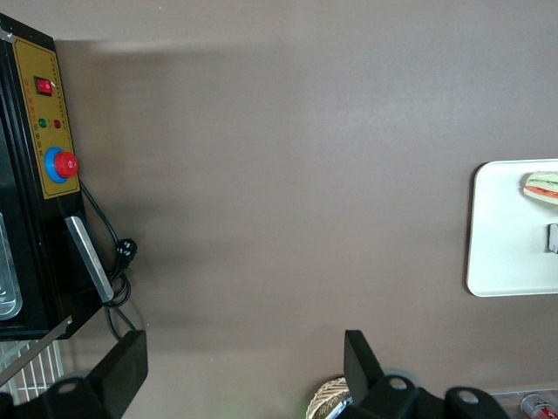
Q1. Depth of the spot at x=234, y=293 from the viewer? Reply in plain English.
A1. The camera is 0.640 metres from the spot at x=234, y=293.

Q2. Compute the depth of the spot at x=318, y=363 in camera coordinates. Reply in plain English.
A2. The depth is 0.676 metres.

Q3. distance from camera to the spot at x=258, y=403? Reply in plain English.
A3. Looks like 0.689 metres.

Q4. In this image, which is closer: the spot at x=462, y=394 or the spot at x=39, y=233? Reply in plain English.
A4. Looks like the spot at x=462, y=394.

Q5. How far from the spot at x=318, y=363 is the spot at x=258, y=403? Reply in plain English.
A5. Estimated: 0.151 metres.

